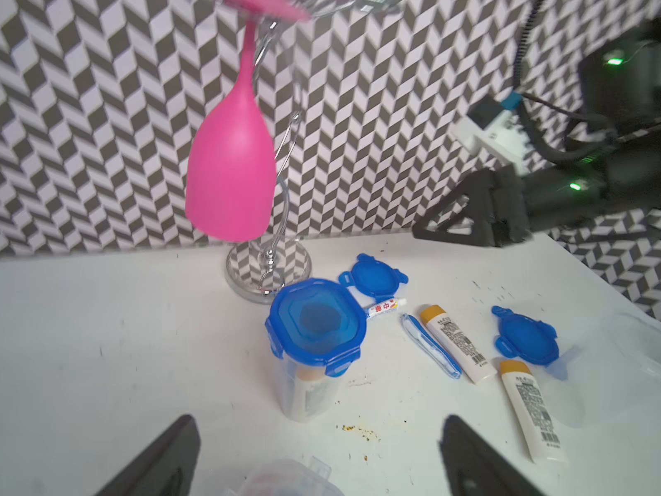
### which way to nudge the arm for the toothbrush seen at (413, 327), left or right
right

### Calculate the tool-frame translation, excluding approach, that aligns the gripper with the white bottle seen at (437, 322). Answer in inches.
right 7.7 in and down 6.8 in

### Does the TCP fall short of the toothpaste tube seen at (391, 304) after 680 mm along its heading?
no

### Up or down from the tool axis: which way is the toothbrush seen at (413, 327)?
down

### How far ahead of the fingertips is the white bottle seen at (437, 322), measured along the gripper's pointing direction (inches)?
10.9 in

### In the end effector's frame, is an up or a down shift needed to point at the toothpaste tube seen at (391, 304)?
down

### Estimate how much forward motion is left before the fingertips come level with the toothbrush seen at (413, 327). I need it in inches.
10.8 in

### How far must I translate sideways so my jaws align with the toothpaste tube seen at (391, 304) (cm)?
right 13.4 cm

